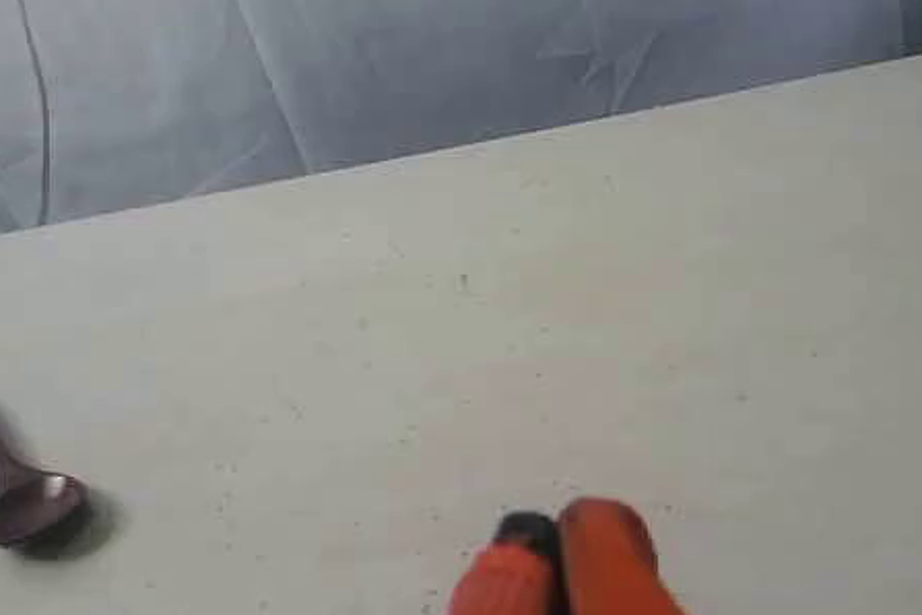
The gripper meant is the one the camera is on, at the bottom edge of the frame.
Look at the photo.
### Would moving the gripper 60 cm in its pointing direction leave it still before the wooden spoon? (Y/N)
N

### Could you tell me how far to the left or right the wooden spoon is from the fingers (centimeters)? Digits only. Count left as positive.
22.2

